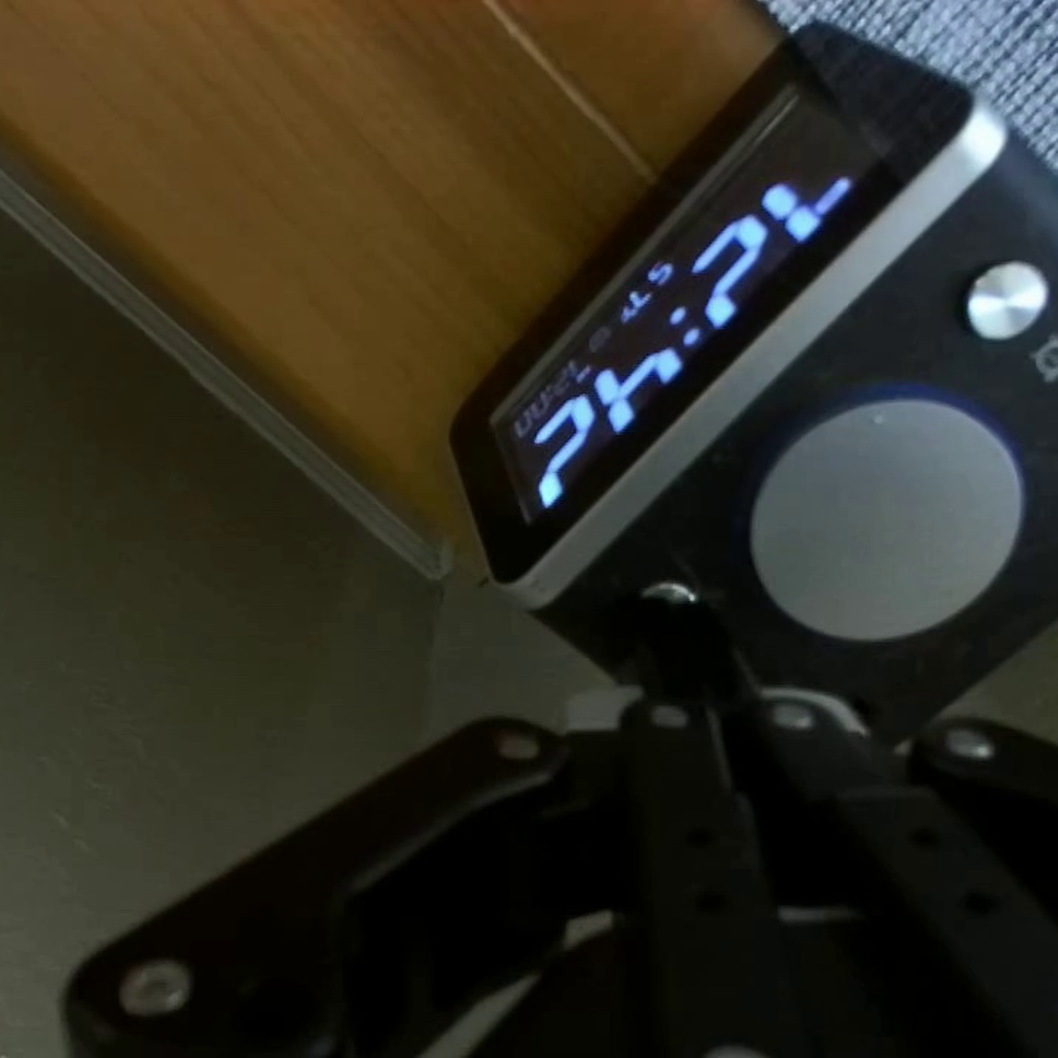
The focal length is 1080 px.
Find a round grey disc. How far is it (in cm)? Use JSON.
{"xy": [888, 517], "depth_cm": 15.9}
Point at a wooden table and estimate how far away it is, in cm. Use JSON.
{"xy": [413, 147], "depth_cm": 20.4}
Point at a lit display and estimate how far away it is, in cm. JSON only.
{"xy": [694, 316], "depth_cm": 17.3}
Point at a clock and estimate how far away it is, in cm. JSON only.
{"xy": [825, 379], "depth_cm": 15.4}
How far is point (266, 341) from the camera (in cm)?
22.1
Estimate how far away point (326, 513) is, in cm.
77.8
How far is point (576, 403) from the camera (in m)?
0.190
